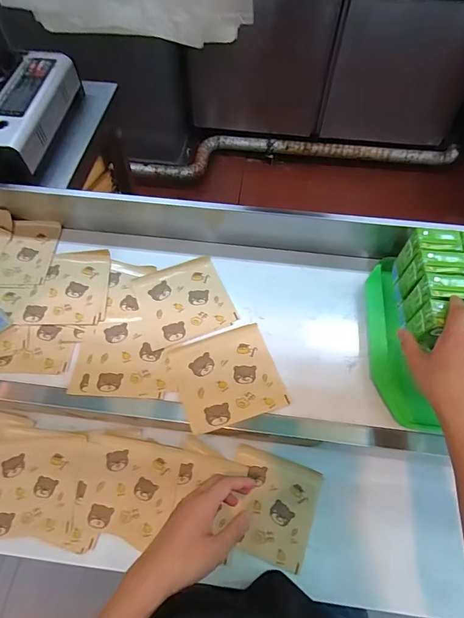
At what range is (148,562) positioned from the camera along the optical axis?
0.378m

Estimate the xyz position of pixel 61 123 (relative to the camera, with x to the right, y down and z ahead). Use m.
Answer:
(-0.353, -0.386, 0.777)

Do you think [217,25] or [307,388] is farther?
[307,388]

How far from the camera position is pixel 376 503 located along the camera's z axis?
59.3 centimetres

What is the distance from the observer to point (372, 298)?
0.609 metres

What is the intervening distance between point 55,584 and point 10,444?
912 millimetres

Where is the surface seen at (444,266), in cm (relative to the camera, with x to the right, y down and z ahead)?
(30.7, -6.2, 54.2)

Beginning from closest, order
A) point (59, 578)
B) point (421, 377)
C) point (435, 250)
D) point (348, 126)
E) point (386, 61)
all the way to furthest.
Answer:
point (421, 377) < point (435, 250) < point (59, 578) < point (386, 61) < point (348, 126)

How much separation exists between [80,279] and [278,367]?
376mm

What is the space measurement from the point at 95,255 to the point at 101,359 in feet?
0.672

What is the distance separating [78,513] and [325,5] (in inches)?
70.38

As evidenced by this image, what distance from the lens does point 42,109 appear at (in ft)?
2.327

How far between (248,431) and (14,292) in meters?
0.463

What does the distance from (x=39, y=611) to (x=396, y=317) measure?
4.662 feet

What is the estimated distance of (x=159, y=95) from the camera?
1714mm

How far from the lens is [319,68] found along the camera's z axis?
1610mm

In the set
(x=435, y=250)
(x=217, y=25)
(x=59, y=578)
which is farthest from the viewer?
(x=59, y=578)

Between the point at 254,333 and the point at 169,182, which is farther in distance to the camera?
the point at 169,182

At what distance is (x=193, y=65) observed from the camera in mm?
1727

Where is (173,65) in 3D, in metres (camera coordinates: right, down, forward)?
(-0.252, -1.057, 1.624)

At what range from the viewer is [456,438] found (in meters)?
0.401

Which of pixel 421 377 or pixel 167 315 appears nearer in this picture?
pixel 421 377

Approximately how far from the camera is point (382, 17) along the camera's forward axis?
1.459m
